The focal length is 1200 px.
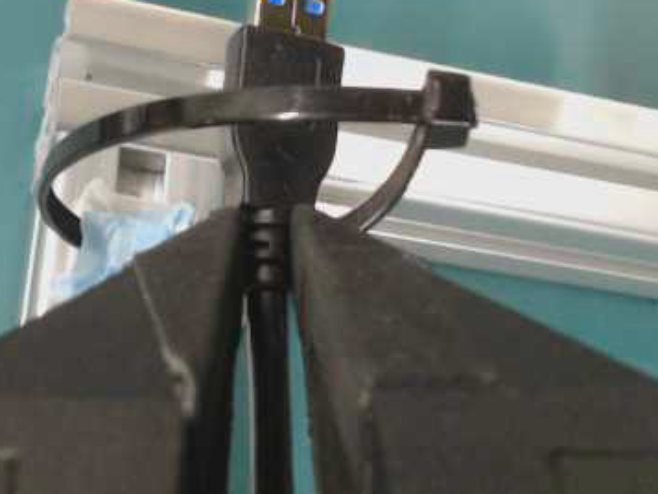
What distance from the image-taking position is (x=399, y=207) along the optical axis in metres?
0.216

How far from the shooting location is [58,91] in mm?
198

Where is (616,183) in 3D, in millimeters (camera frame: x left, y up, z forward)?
(-54, 12, 230)

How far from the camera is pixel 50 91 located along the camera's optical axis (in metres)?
0.216

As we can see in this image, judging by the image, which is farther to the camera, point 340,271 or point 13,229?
point 13,229

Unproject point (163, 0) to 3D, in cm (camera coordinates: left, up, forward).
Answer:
(3.4, 5.0, 24.0)

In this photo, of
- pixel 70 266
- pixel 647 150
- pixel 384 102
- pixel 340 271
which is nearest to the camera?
pixel 340 271

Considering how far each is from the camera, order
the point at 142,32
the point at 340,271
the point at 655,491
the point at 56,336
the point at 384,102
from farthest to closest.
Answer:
the point at 142,32 → the point at 384,102 → the point at 340,271 → the point at 56,336 → the point at 655,491

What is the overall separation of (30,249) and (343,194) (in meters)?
0.055

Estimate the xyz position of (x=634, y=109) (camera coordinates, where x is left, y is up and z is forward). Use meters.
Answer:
(-0.059, 0.027, 0.234)

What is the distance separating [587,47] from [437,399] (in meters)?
0.209

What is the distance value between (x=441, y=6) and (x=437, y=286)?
16.7cm

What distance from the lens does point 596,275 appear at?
0.242 meters

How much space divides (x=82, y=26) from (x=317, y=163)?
6.1 centimetres

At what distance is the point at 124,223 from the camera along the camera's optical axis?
7.20 inches

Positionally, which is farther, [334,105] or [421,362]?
[334,105]

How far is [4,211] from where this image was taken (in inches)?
8.43

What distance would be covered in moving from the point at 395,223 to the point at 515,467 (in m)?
0.148

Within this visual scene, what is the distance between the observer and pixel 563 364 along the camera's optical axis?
8.9 cm

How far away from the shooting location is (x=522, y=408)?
0.079 m

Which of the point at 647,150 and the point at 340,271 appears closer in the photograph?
the point at 340,271

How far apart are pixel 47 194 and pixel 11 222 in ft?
0.168

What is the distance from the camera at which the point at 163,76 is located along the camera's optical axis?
204 mm
